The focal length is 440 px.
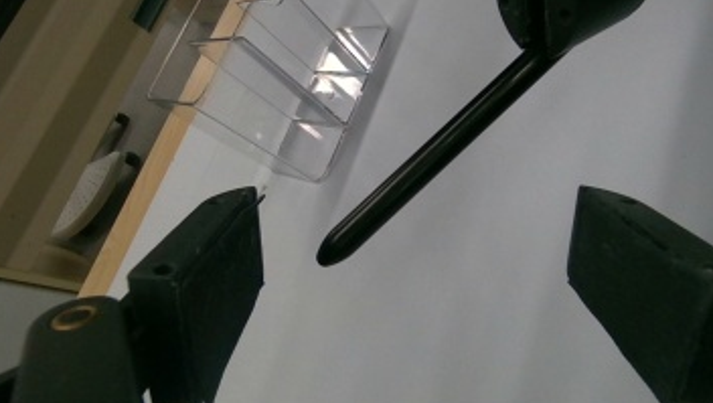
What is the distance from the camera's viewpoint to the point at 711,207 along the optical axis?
165 millimetres

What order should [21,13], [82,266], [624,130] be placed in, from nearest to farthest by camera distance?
[624,130]
[21,13]
[82,266]

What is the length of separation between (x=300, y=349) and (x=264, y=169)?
140 mm

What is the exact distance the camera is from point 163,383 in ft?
0.228

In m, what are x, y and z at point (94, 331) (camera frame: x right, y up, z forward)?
(-0.035, -0.017, 0.061)

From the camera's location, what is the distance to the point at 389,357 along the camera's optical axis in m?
0.220

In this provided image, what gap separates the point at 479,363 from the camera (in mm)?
195

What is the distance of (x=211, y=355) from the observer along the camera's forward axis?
2.93 inches

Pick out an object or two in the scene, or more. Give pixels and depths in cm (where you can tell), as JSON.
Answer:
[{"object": "pen", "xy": [428, 158], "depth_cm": 10.1}, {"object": "clear plastic holder", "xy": [276, 75]}]

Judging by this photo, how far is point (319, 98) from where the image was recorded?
10.73 inches

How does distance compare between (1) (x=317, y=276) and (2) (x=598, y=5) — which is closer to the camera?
(2) (x=598, y=5)

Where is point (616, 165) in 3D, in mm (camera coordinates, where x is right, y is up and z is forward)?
(116, 16, 190)

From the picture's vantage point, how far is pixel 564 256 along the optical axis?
0.190m

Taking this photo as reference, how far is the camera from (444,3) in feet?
0.947

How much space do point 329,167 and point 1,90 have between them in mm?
1244

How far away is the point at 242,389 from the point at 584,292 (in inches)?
9.15

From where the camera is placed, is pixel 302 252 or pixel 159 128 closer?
pixel 302 252

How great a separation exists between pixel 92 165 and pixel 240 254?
1.954m
